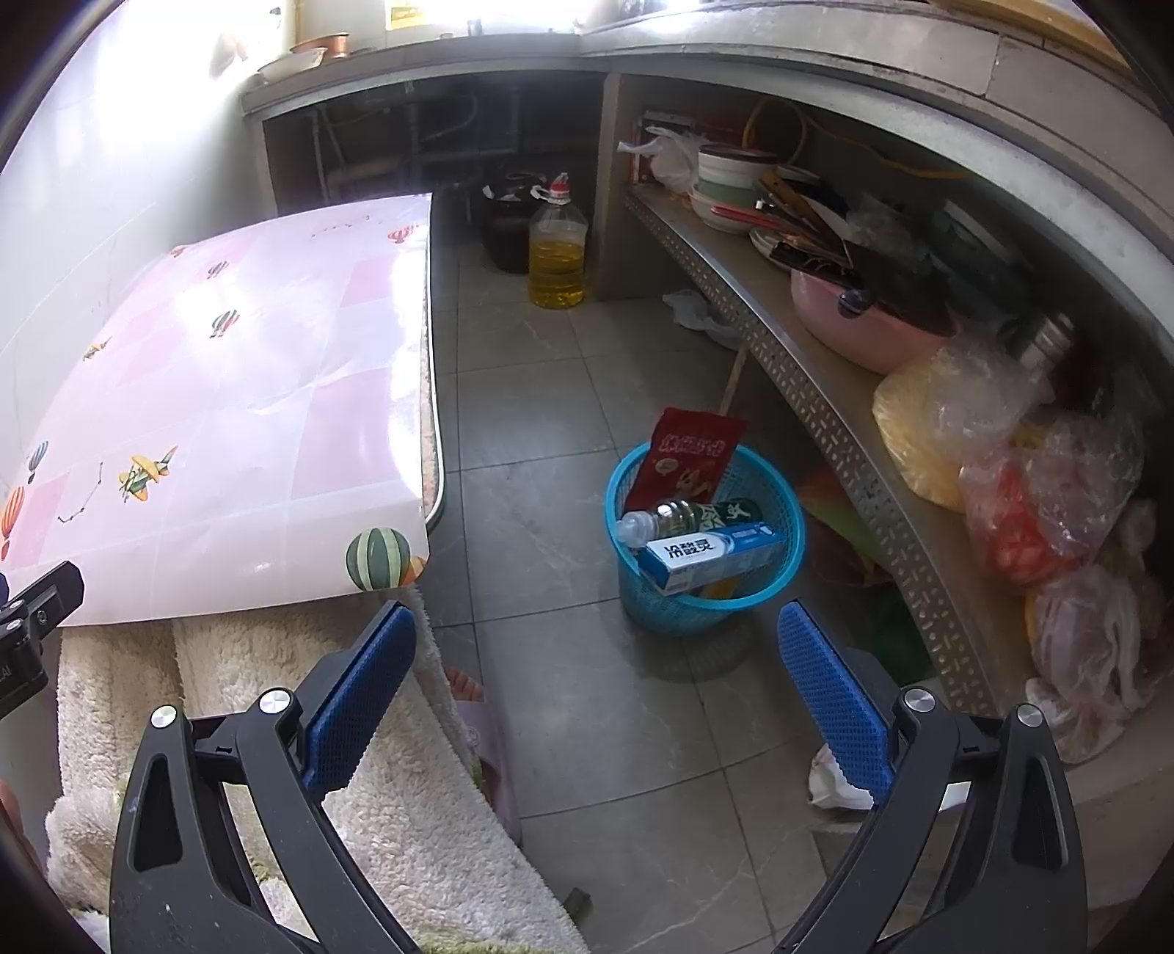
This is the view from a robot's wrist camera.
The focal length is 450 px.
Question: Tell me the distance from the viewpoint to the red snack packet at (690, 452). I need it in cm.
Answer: 55.4

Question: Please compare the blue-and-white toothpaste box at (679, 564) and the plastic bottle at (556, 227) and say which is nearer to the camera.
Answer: blue-and-white toothpaste box

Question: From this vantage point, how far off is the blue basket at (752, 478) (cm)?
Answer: 60.8

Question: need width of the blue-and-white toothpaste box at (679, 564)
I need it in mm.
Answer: 57

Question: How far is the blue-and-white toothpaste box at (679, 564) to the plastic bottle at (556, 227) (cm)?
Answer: 98.5

